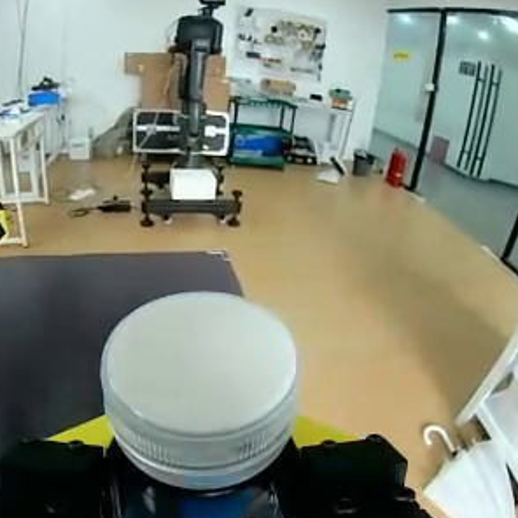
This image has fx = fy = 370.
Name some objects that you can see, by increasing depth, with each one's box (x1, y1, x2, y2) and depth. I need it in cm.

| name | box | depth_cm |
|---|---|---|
| cardboard box | [124, 52, 229, 112] | 340.5 |
| white storage bin | [66, 136, 91, 161] | 362.6 |
| red fire extinguisher | [385, 149, 408, 187] | 378.4 |

